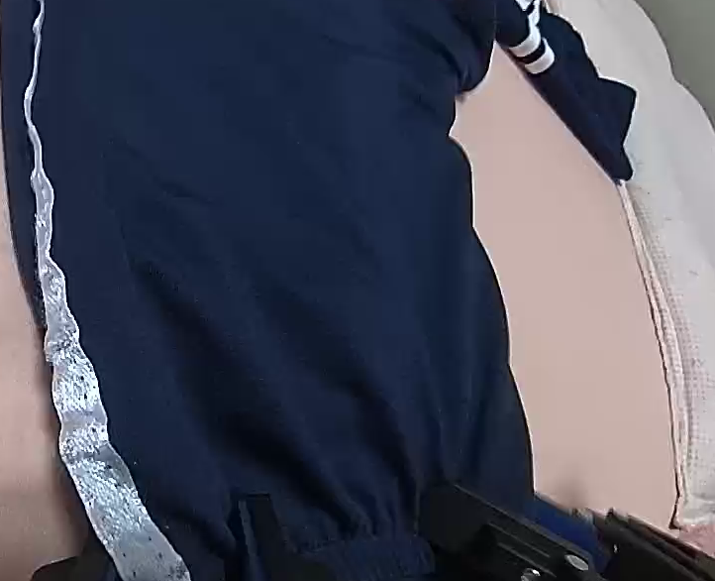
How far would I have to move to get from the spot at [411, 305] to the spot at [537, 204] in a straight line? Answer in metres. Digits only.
0.195
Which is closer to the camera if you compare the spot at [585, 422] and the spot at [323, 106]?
spot at [323, 106]
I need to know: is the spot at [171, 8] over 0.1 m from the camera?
yes
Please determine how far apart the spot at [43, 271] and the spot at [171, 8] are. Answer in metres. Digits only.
0.105
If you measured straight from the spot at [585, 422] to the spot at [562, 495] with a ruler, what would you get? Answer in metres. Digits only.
0.056
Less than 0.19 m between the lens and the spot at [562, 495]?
no
